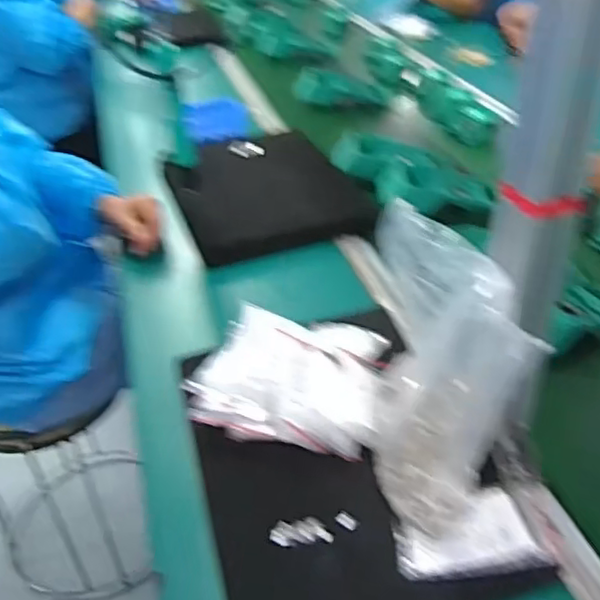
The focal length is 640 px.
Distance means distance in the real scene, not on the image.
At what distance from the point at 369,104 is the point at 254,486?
968 mm

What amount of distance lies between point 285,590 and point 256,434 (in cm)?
14.1

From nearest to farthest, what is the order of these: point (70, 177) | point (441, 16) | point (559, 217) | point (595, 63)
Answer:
point (595, 63)
point (559, 217)
point (70, 177)
point (441, 16)

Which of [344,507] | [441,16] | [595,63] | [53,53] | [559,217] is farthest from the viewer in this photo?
[441,16]

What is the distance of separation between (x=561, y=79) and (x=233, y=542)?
0.41 m

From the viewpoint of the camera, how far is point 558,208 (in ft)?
1.43

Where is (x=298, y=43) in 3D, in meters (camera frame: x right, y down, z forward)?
(-0.004, -0.658, 1.644)

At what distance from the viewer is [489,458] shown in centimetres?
55.0

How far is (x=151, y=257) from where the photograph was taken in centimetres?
88.0

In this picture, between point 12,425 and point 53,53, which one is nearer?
point 12,425

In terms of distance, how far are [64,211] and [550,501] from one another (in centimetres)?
72.6

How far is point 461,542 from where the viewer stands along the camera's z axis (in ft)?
1.64

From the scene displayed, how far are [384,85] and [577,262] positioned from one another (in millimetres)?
775

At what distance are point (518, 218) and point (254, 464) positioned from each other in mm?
306

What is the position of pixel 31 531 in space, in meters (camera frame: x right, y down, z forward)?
(-0.571, 0.493, 1.364)

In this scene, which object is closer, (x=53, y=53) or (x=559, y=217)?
(x=559, y=217)

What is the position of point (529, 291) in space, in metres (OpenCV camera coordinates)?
(0.168, -0.006, 0.469)

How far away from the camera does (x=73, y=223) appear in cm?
92.2

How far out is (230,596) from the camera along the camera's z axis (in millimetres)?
489

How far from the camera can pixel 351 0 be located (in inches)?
83.94

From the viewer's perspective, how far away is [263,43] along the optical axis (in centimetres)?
166.8

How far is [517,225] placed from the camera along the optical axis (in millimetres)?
453
